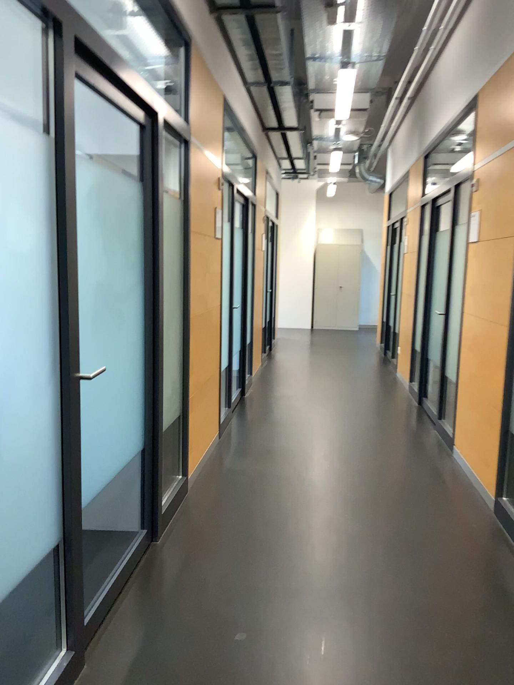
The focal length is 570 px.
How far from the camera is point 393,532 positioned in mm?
2998

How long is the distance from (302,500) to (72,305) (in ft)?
6.93

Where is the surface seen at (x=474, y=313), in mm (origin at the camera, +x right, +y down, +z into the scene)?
(1463, -186, 3875)

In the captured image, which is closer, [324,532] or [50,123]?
[50,123]

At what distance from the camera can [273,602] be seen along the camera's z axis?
235 cm

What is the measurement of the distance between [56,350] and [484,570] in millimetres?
2164

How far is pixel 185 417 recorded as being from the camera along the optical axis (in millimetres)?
3539

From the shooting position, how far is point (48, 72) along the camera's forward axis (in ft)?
5.44

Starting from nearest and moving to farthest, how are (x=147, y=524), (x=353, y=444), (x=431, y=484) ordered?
(x=147, y=524) → (x=431, y=484) → (x=353, y=444)

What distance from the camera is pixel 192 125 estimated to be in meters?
3.31

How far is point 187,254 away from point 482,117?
2112mm

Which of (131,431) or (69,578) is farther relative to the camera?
(131,431)

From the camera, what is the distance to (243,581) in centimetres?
250

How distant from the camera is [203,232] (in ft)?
11.8

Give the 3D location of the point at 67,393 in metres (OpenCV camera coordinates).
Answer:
(-0.60, 0.16, 1.78)

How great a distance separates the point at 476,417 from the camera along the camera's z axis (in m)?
3.70

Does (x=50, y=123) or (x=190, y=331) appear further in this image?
(x=190, y=331)

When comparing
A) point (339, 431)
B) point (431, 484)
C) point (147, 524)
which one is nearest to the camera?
point (147, 524)

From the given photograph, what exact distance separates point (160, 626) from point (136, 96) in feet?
6.84

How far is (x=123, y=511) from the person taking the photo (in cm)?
291

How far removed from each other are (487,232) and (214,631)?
2887 millimetres

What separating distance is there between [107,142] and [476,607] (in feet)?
10.8

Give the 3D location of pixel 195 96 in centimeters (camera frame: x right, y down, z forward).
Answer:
(-36, -142, 333)
